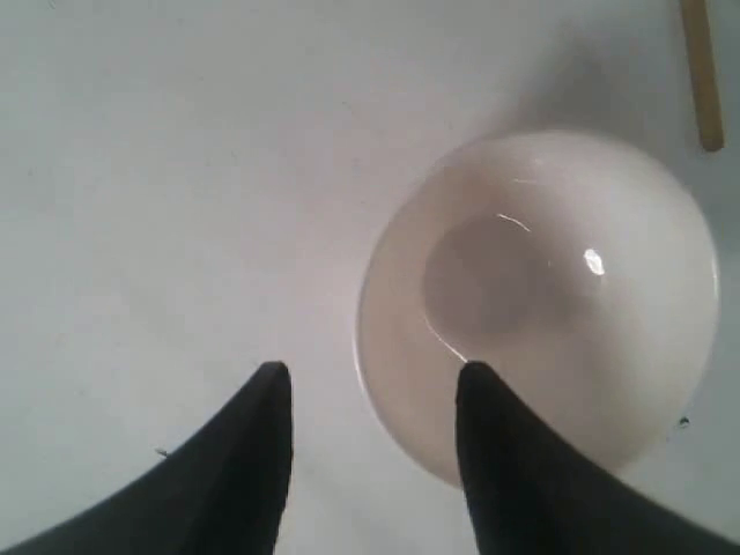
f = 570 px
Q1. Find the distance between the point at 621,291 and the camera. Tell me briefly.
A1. Depth: 0.206m.

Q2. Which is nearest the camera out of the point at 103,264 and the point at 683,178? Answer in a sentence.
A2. The point at 103,264 is in front.

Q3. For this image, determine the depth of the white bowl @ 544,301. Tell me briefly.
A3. Estimated at 0.214m.

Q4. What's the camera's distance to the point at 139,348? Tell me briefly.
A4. Depth: 0.196m.

